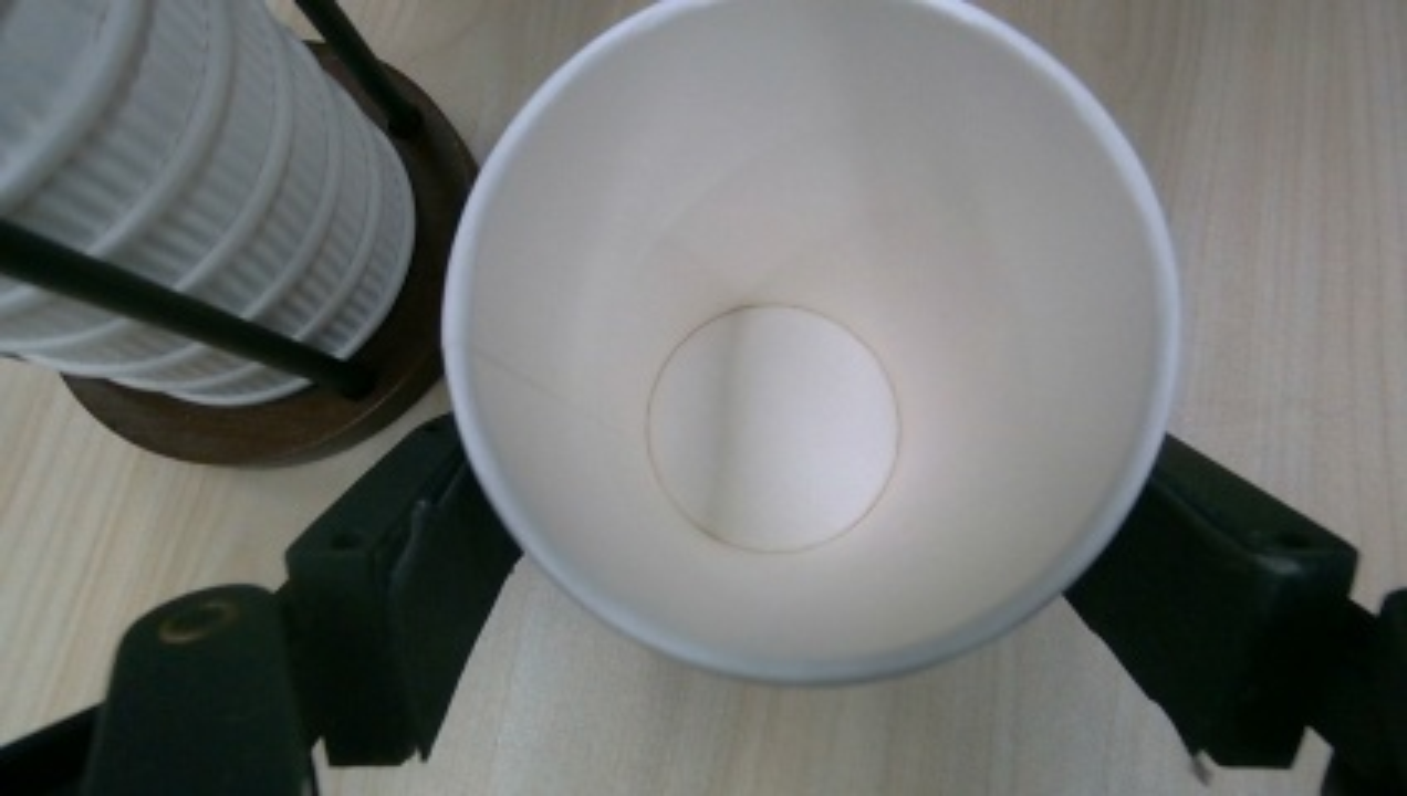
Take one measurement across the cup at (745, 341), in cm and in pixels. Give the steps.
Actual size ~ 6.8 cm
Edges: (446, 341), (1176, 341)
Apparent size = 1176 - 446 = 730 px
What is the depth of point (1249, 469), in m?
0.158
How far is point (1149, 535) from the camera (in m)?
0.072
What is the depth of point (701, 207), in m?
0.106
